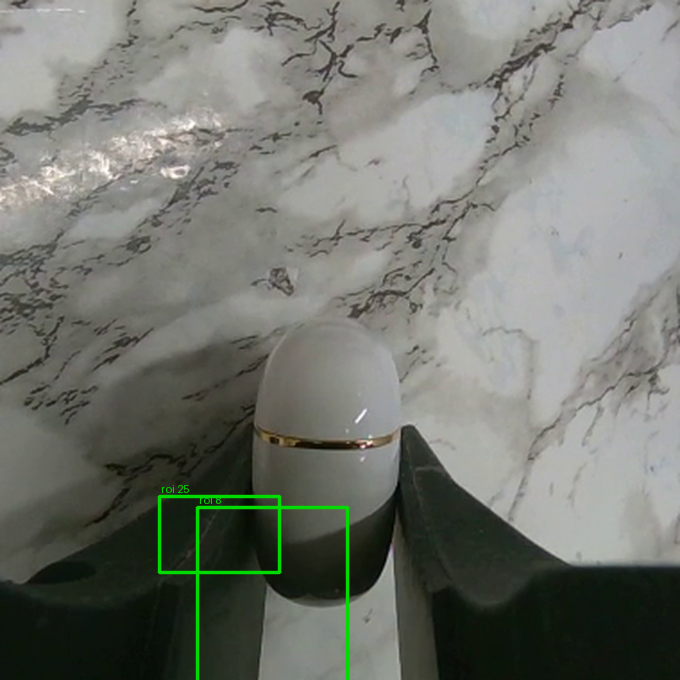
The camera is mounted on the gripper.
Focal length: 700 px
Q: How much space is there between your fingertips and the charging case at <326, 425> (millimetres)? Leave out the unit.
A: 33
